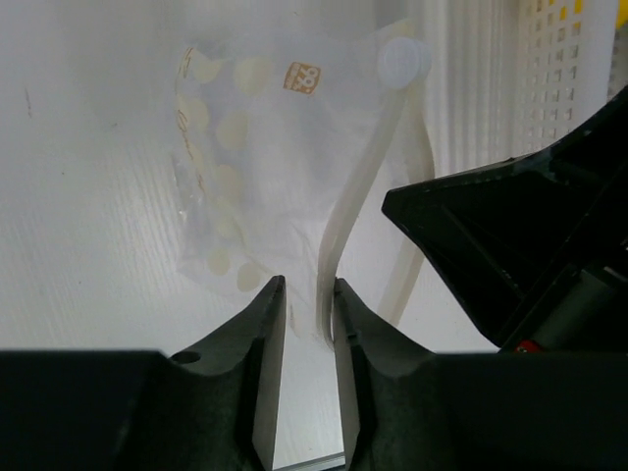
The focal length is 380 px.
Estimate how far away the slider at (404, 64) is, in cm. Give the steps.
Actual span ~ 3.2 cm
Opposite edges: (404, 37), (404, 88)
Span in the image = 88 - 37 = 51 px
Depth = focal length * actual span / span in the image = 380 * 3.2 / 51 = 23.8 cm
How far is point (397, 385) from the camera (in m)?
0.044
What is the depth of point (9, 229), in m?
0.238
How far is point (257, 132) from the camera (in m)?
0.247
